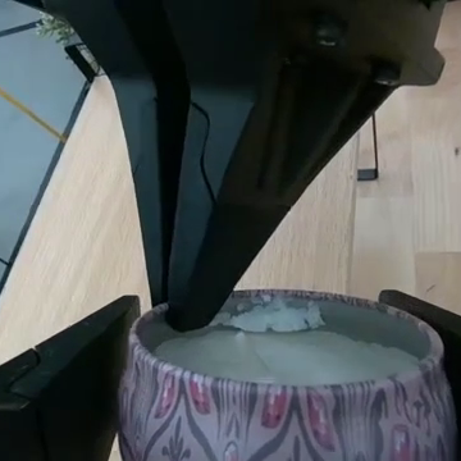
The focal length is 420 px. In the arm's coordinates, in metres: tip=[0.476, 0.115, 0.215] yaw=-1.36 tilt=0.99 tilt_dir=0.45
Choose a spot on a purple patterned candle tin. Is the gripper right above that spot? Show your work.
Purple patterned candle tin: at (291, 373)
Spot straight below the gripper: (255, 306)
Offset right in the image ≈ 0.011 m
Offset up in the image ≈ -0.022 m
Image right, in the arm's axes = (cos(yaw), sin(yaw)) = (cos(-1.36), sin(-1.36)) = (0.209, -0.978)
Image up, in the arm's axes = (-sin(yaw), cos(yaw)) = (0.978, 0.209)
Move = offset right * image right + offset up * image up = 0.011 * (0.209, -0.978) + (-0.022) * (0.978, 0.209) = (-0.019, -0.015) m
New position = tip + move = (0.476, 0.115) + (-0.019, -0.015) = (0.457, 0.100) m
Distance to move = sqrt((-0.019)^2 + (-0.015)^2) = 0.024 m
Lined up (within 0.02 m)? 0.024 >= 0.02, so no
